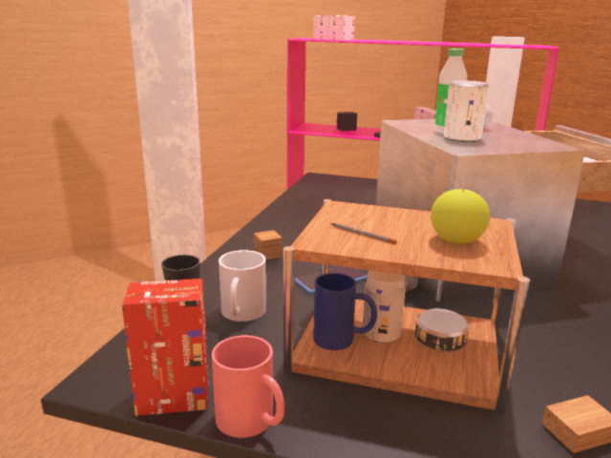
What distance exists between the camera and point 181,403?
28.73 inches

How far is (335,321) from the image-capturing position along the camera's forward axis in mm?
827

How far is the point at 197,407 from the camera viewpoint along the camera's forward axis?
0.736 m

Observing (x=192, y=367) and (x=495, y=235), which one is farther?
(x=495, y=235)

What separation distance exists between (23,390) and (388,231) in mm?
1815

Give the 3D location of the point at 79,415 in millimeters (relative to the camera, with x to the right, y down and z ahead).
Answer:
(-315, 260, 747)

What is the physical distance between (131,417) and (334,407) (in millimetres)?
278

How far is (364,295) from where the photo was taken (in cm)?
83.0

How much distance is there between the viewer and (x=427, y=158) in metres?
1.029

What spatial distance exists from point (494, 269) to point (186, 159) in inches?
78.00

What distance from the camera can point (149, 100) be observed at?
242.0 cm

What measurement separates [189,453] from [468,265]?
4.552 ft

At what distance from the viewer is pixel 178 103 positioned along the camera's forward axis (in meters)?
2.383

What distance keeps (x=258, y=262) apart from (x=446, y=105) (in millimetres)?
506

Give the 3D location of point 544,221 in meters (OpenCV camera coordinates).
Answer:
(0.463, -0.014, 1.021)

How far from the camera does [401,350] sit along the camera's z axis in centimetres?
84.9

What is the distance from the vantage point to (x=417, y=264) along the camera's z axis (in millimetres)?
704

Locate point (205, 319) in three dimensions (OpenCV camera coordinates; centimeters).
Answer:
(-18.0, 16.3, 96.3)

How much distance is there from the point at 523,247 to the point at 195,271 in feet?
2.060
